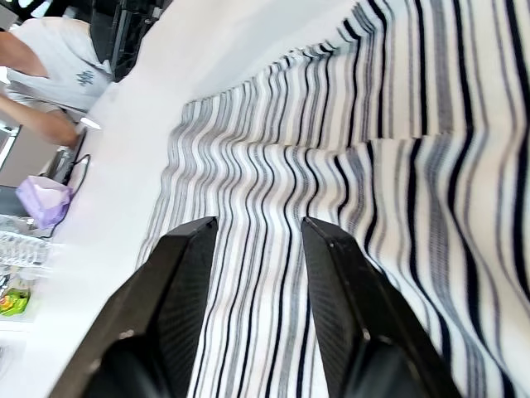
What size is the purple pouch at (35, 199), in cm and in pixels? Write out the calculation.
Real size ≈ 11.8 cm
Endpoints: (16, 191), (65, 212)
Size in pixels = √((65 - 16)² + (212 - 191)²) = 53 px
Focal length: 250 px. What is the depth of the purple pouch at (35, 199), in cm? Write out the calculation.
Distance = focal length × real size / size in pixels = 250 × 11.8 / 53 = 55.7 cm
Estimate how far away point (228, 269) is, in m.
0.195
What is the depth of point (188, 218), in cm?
25.6
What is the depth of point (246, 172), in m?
0.217
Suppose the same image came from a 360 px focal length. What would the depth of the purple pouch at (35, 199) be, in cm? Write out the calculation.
Distance = focal length × real size / size in pixels = 360 × 11.8 / 53 = 80.2 cm
